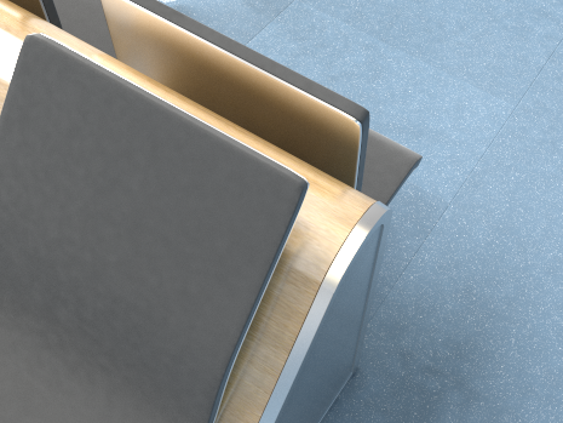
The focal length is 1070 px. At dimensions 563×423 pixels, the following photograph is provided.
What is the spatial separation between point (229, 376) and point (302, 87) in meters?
0.45

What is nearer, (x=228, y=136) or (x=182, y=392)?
(x=228, y=136)

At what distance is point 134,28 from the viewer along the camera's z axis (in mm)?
1755

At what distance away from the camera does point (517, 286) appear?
105 inches

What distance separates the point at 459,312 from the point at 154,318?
1.12m

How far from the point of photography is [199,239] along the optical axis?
1.56m

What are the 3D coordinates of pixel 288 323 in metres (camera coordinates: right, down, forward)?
(0.01, 0.16, 1.62)

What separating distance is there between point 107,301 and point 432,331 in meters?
1.06

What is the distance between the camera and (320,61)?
10.2 ft

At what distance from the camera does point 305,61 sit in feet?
10.2

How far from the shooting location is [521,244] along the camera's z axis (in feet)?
9.05

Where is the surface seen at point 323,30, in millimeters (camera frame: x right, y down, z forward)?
(127, -541, 3210)

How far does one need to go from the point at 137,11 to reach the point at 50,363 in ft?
1.96

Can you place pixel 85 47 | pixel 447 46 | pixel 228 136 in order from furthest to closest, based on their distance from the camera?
pixel 447 46, pixel 85 47, pixel 228 136

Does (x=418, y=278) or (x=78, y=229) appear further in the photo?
(x=418, y=278)

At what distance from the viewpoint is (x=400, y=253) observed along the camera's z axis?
2657mm

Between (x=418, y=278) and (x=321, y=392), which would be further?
(x=418, y=278)

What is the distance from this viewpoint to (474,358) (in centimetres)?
249

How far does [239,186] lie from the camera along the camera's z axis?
1508 millimetres

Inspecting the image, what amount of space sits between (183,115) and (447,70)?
180 centimetres

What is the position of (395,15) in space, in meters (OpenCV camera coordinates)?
(0.35, -0.61, 3.33)

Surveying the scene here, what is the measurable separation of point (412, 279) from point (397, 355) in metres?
0.23

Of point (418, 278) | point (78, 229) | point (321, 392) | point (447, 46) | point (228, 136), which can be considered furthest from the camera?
point (447, 46)
